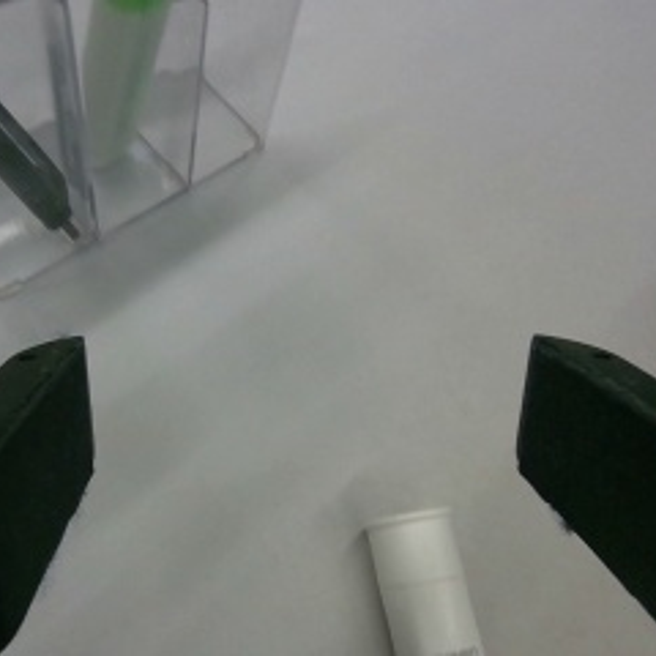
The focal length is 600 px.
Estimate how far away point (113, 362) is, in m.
0.196
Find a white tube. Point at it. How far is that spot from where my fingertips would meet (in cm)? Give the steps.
Where the fingertips would meet: at (309, 367), depth ~ 11.4 cm
White tube: at (411, 539), depth ~ 16.2 cm
Ahead = object depth - fingertip depth = 16.2 - 11.4 = 4.8 cm
Right of the fingertips ~ 3.2 cm
Down from the fingertips ~ 5.0 cm
Distance = sqrt(ahead**2 + right**2 + down**2) = sqrt(4.8**2 + 3.2**2 + 5.0**2) = 7.6 cm
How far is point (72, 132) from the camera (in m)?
0.160
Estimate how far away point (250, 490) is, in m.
0.185
